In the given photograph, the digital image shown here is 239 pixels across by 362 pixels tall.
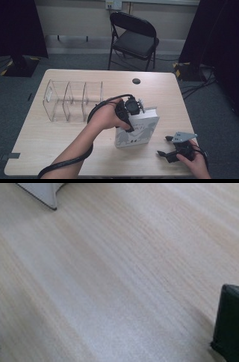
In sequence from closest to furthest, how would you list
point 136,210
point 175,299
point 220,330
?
point 220,330, point 175,299, point 136,210

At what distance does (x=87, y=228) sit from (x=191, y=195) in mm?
56

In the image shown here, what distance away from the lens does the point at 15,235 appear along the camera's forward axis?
0.407 feet

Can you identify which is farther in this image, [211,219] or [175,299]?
[211,219]

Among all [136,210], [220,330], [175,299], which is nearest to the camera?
[220,330]

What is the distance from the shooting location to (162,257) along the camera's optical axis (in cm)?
12.6

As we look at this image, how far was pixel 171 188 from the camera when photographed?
5.85 inches

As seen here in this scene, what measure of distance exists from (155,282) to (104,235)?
0.106 ft

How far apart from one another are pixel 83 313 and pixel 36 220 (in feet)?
0.170

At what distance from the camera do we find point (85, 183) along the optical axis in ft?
0.475

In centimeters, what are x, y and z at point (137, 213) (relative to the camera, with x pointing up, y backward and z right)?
(2.8, -13.8, 0.8)

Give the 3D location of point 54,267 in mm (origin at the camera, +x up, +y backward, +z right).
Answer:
(2, -118, -28)

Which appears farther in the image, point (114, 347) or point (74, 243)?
point (74, 243)

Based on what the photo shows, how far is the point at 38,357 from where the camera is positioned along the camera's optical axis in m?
0.097

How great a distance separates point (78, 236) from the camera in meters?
0.127

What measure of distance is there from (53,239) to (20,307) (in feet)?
0.117

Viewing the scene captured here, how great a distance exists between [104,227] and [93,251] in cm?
1.5

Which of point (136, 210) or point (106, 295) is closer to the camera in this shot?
point (106, 295)

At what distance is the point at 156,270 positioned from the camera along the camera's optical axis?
122mm

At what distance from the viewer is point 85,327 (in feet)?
0.346

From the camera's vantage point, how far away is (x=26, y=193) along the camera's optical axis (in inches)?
5.42

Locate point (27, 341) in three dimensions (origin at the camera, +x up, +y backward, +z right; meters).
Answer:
(-0.026, -0.100, -0.034)

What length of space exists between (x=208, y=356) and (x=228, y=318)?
2.4 cm
